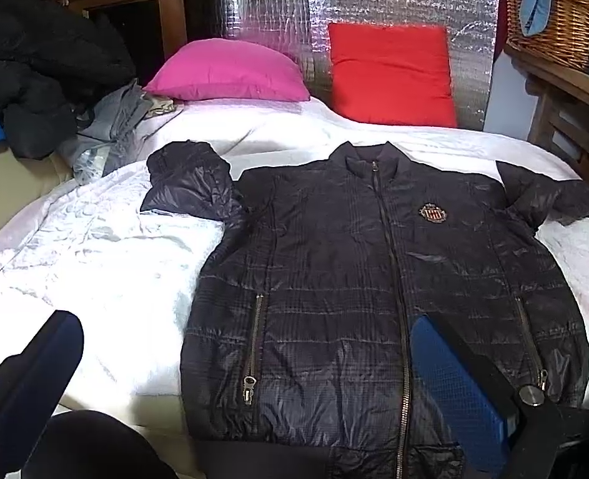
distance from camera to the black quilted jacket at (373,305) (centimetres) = 43.7
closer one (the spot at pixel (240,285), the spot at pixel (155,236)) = spot at pixel (240,285)
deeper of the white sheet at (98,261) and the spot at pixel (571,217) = spot at pixel (571,217)
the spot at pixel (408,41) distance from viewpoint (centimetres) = 109.6
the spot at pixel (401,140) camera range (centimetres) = 90.9
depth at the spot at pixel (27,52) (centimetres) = 52.9
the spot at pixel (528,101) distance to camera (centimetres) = 120.2
